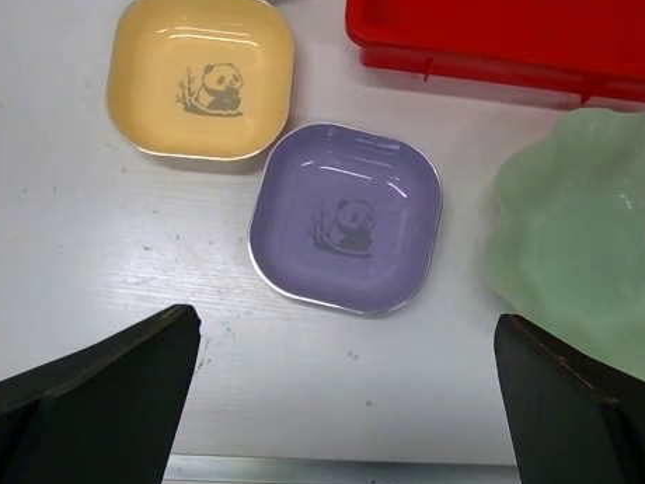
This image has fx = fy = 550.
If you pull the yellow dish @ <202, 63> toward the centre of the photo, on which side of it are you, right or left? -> right
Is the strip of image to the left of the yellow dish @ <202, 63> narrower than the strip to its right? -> yes
